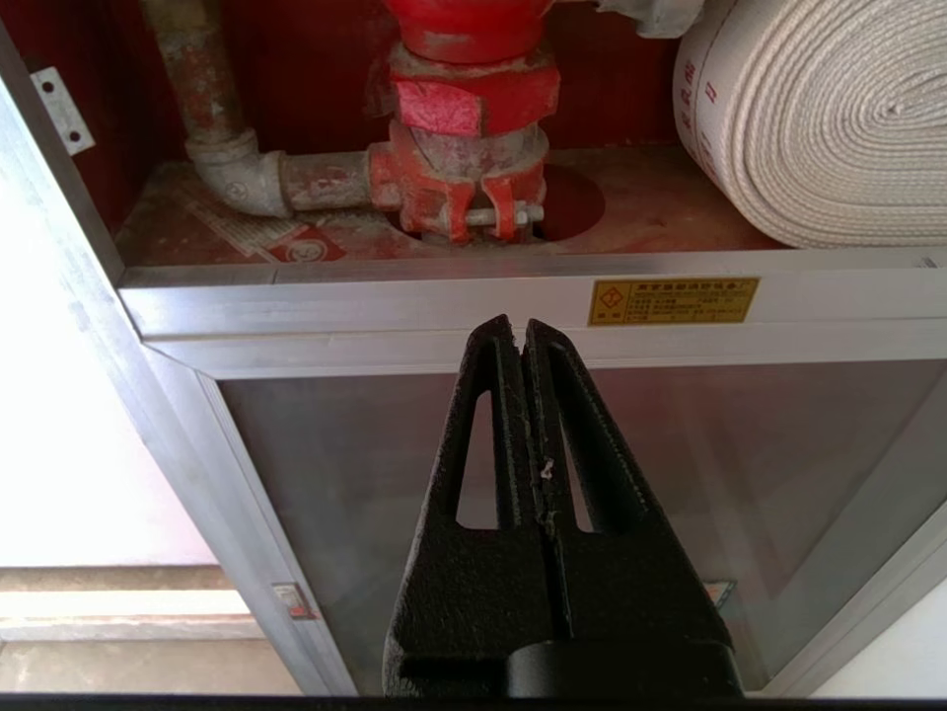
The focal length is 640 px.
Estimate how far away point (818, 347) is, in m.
0.387
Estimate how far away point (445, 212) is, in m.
0.364
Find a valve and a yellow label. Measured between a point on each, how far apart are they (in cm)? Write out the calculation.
Valve: pixel (473, 89), depth ≈ 32.3 cm
Yellow label: pixel (673, 300), depth ≈ 36.0 cm
Difference in the image plane ≈ 15.3 cm
Depth difference = 36.0 − 32.3 = 3.7 cm
Total distance = √(difference in the image plane² + depth difference²) = √(15.3² + 3.7²) = 15.7 cm
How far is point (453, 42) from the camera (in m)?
0.311
